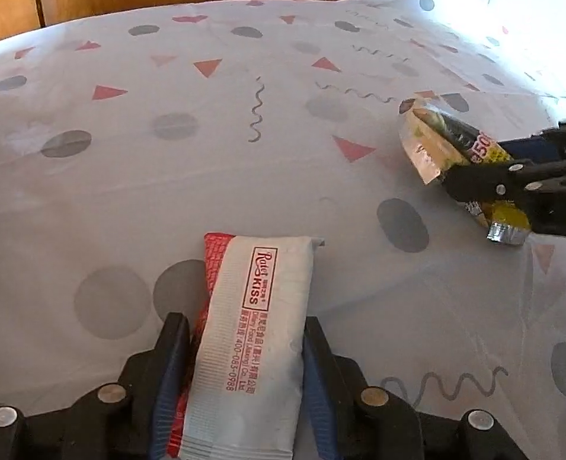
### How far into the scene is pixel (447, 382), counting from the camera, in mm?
approx. 118 millimetres

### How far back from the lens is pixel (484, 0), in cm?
approx. 56.0 centimetres

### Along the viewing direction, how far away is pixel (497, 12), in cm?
approx. 54.8 centimetres

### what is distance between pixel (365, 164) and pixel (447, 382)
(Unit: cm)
approx. 12.4 centimetres

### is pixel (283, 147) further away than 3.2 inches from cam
yes

